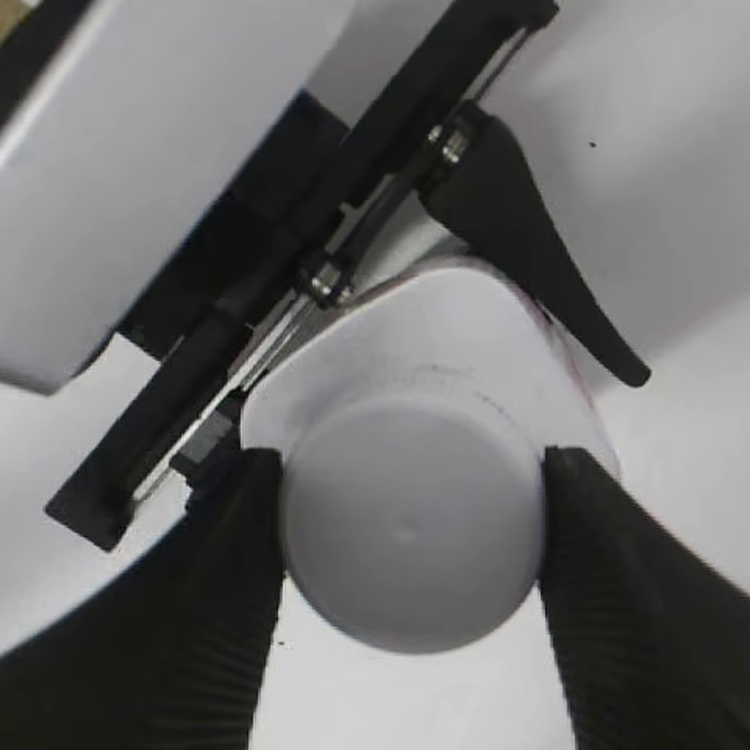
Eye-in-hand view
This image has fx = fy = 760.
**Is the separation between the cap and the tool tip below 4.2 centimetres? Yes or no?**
yes

